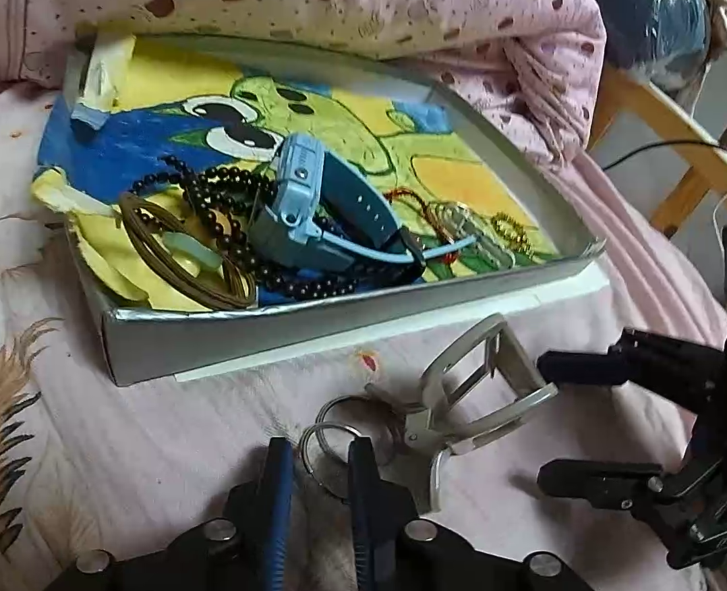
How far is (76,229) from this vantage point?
8.7 centimetres

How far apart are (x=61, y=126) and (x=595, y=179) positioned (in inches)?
23.52

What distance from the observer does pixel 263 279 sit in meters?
0.148

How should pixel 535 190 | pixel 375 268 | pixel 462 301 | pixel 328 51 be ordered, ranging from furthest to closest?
pixel 535 190 → pixel 328 51 → pixel 462 301 → pixel 375 268

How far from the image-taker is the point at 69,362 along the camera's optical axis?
0.101 metres

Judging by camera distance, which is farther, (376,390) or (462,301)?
(462,301)

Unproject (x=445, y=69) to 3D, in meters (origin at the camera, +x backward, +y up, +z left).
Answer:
(-0.413, 0.256, -0.098)

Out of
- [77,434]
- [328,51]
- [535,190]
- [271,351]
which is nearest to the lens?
[77,434]

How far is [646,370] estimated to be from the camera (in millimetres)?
182

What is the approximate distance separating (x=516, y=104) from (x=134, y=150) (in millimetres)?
452

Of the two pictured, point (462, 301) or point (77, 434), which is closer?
point (77, 434)

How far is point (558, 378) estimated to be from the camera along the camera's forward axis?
0.202m

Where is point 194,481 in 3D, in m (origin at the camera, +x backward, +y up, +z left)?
(-0.097, -0.050, 0.045)

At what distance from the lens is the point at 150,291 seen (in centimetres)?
9.9

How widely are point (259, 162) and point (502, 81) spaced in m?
0.394

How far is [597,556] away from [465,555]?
0.130m

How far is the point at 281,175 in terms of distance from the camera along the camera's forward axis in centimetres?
14.4

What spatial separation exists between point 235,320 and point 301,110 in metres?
0.228

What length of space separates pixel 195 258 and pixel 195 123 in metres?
0.132

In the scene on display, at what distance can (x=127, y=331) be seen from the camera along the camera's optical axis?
0.092 meters

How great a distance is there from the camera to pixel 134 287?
0.095 m

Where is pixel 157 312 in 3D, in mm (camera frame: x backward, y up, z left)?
(-94, -3, 51)

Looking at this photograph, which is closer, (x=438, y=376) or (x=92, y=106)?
(x=438, y=376)
